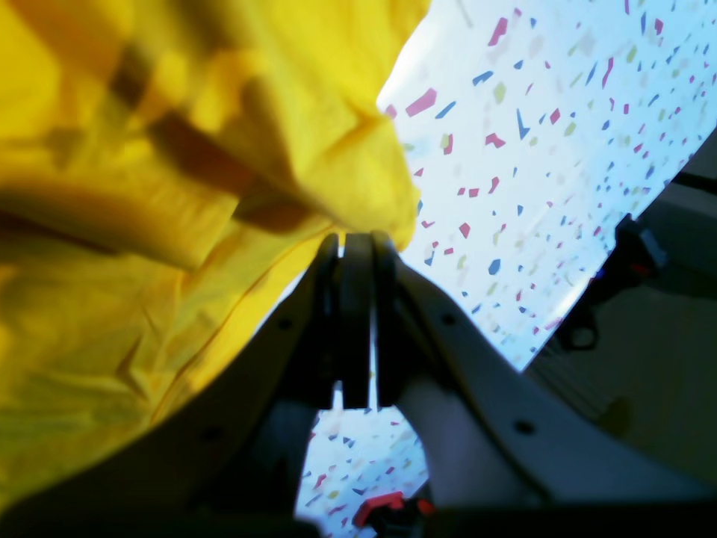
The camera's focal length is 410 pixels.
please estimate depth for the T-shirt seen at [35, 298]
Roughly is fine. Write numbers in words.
Fifteen centimetres
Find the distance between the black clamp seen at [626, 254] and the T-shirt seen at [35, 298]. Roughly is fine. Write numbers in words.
Forty-eight centimetres
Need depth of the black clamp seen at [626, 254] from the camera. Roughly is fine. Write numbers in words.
Forty-two centimetres
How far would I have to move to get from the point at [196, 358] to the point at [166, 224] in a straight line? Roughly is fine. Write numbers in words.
Eight centimetres
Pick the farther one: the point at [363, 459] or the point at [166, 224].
The point at [363, 459]
